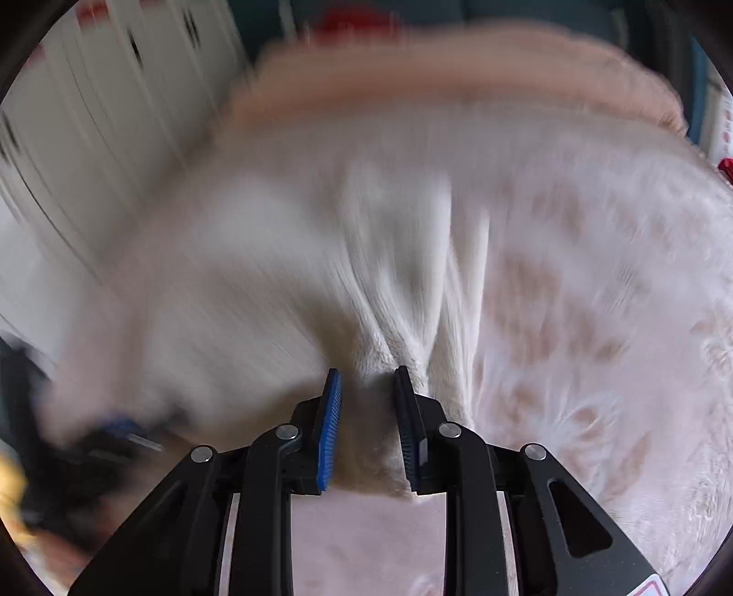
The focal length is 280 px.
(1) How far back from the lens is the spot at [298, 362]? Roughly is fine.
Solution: 6 in.
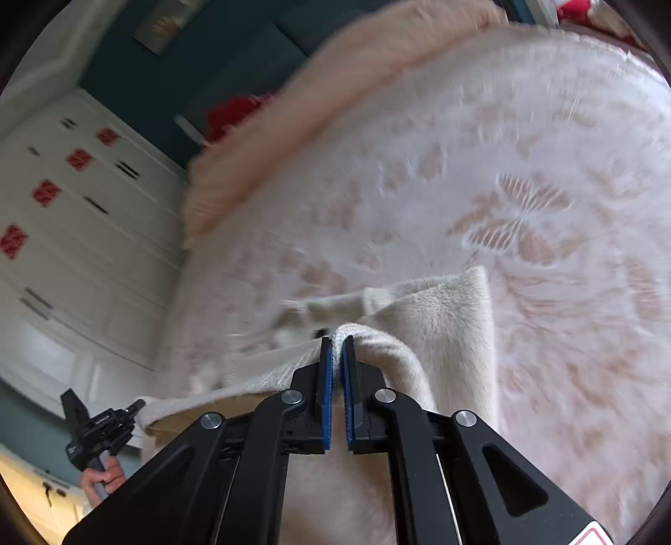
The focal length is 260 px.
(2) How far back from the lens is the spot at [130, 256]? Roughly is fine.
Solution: 50 in.
